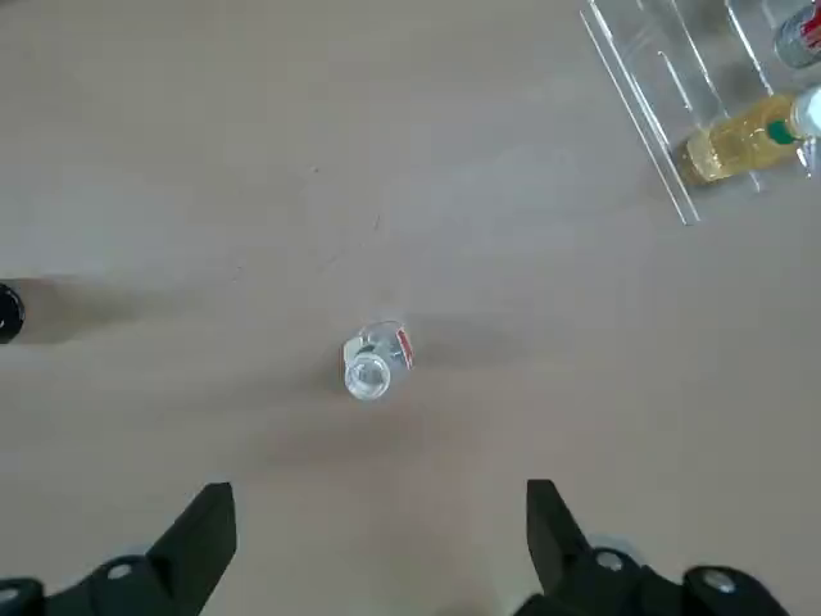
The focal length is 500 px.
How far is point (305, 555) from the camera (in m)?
0.677
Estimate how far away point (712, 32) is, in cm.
58.3
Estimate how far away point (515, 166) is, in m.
0.611
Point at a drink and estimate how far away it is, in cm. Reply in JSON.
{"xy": [765, 135], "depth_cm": 48.5}
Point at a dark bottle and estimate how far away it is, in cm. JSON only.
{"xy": [13, 313], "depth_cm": 65.0}
